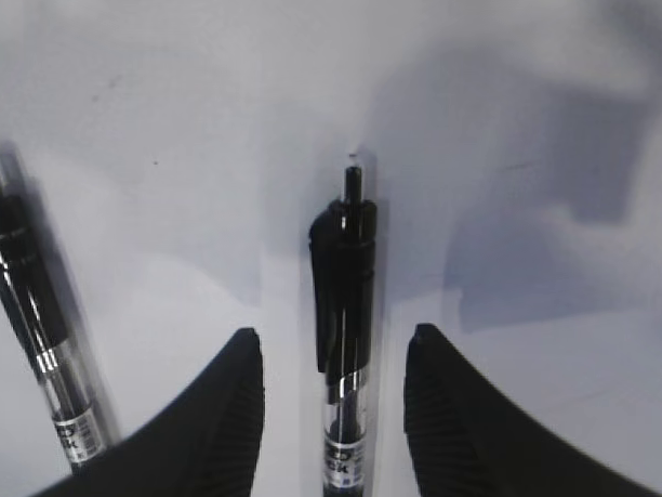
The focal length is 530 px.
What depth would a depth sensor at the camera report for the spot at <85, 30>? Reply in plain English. It's about 4.8in away.
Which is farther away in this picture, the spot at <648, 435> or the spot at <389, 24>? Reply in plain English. The farther one is the spot at <648, 435>.
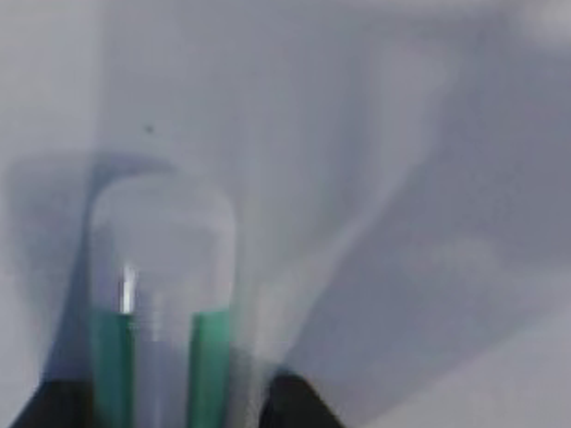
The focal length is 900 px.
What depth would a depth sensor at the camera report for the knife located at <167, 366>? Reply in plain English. It's about 3.9in away.
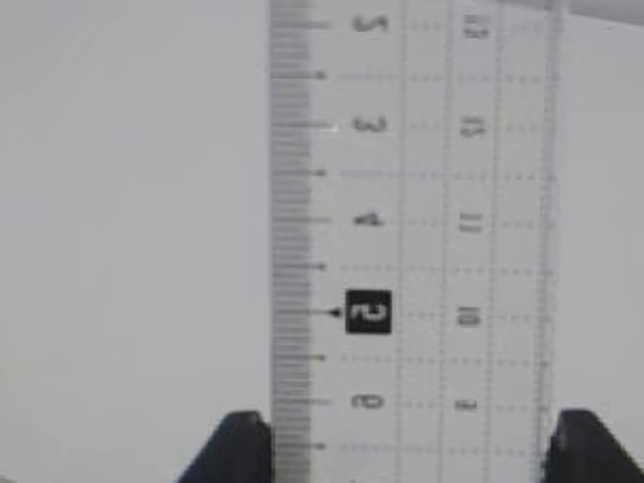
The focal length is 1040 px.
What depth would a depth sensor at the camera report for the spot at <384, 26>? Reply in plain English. It's about 4.2in away.
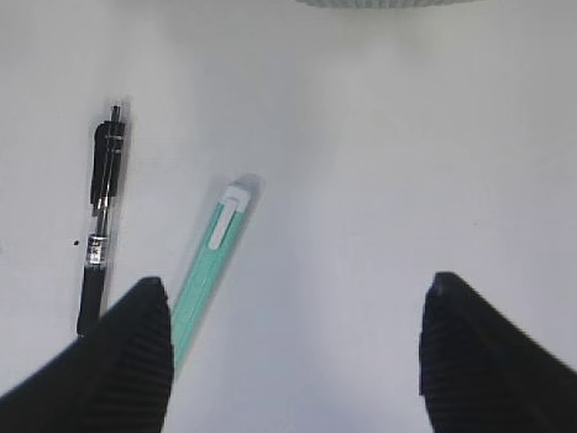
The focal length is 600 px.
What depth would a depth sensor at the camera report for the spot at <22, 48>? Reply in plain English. It's about 13.8in away.
